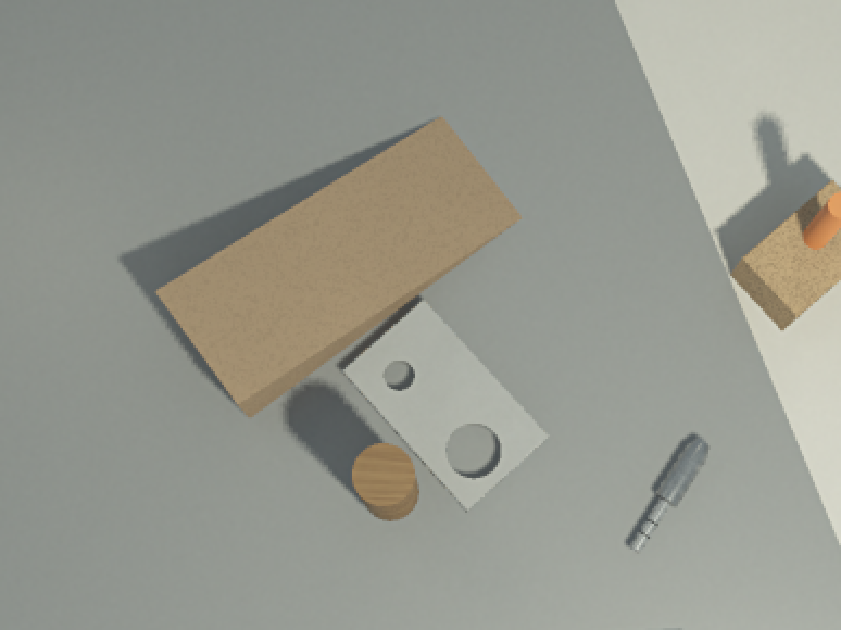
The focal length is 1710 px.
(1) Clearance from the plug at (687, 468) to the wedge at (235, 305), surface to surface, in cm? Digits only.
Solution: 14.5
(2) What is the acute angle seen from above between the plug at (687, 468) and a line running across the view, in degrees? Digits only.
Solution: 56
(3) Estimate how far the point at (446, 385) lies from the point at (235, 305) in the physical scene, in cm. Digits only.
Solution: 11.5
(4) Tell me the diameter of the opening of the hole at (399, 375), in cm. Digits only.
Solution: 1.6
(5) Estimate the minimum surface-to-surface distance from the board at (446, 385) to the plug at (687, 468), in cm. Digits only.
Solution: 6.0
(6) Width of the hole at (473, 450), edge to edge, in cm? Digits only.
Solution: 2.8
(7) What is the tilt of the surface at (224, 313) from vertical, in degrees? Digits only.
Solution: 74
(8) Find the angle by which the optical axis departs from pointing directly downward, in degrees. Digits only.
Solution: 11
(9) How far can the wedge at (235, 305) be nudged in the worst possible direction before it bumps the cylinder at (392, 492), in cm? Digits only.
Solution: 5.9
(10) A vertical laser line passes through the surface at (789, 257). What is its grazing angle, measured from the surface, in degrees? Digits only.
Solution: 90
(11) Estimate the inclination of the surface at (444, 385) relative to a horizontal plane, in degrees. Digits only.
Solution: 0
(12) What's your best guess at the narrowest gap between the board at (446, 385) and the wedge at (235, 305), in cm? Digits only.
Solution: 0.5
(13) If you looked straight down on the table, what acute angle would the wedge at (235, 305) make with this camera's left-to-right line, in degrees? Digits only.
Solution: 37
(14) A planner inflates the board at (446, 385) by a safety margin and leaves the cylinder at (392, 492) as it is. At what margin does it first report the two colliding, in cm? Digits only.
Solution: 0.8
